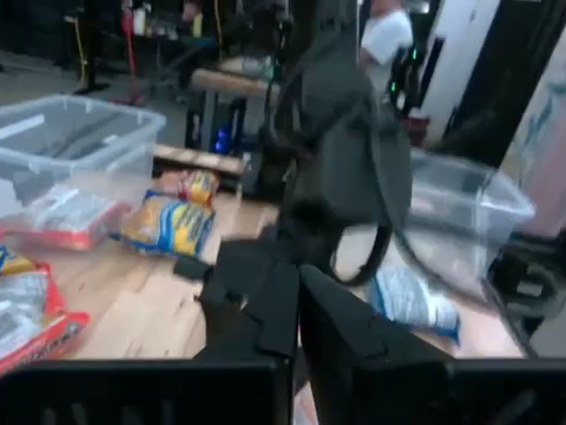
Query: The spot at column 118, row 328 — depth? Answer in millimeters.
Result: The camera is 404 millimetres from the spot at column 118, row 328.
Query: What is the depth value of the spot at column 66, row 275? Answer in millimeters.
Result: 460 millimetres from the camera.
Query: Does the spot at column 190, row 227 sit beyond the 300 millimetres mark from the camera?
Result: yep
